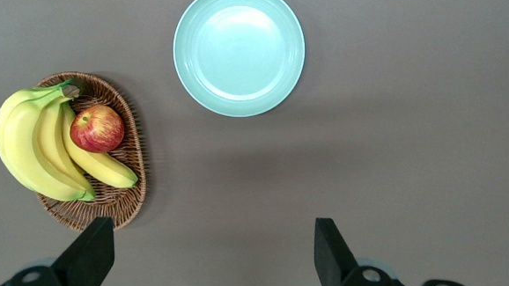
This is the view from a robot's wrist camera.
Q1. Which is the smaller object in reality, the plate seen at (x=239, y=41) or the apple seen at (x=98, y=128)?
A1. The apple.

Q2. Compared with the plate seen at (x=239, y=41), which side is the woven wicker basket seen at (x=120, y=204) on in the image, left or right?
A2. Left.

Q3. For reaching the woven wicker basket seen at (x=120, y=204), does the plate seen at (x=239, y=41) go up or down in the picture?
A3. Down.

Q4. In image coordinates, must the apple seen at (x=98, y=128) move up or down to reach the plate seen at (x=239, y=41)?
A4. Up.

Q5. In the photo, is the plate seen at (x=239, y=41) further right or further left than the apple seen at (x=98, y=128)?
A5. Right.

